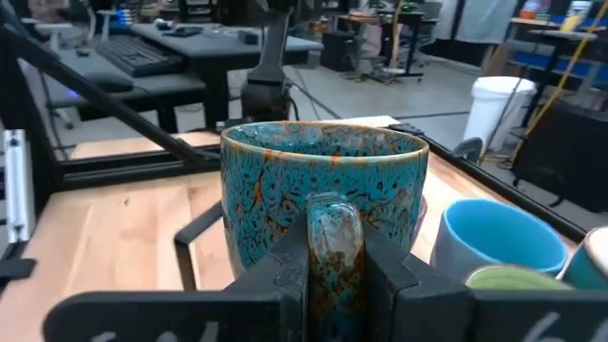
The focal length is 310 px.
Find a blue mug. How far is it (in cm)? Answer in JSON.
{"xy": [490, 234], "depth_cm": 28.7}
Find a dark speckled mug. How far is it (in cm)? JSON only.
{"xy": [340, 172], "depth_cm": 11.7}
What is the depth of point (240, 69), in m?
0.837
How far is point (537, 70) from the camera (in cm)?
404.9
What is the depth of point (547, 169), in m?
2.130
